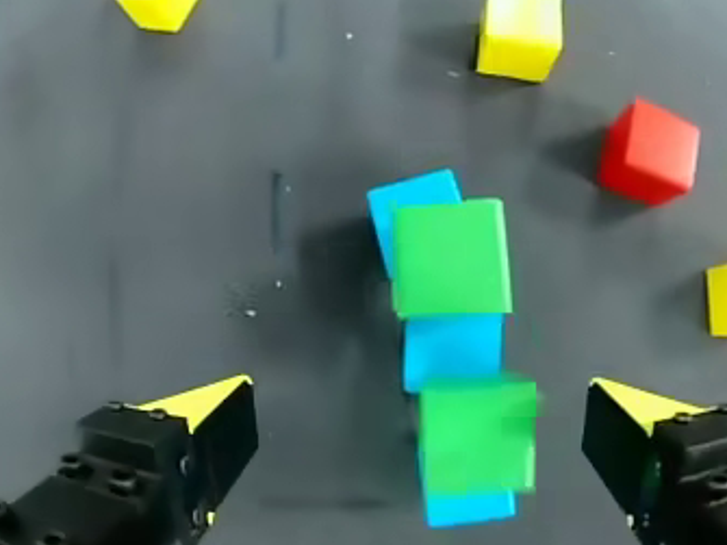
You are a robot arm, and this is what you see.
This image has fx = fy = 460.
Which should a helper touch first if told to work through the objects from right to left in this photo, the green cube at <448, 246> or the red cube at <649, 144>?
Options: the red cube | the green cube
the red cube
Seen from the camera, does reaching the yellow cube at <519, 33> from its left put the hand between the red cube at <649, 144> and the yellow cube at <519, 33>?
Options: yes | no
no
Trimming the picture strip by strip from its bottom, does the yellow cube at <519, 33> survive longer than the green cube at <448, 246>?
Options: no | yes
yes
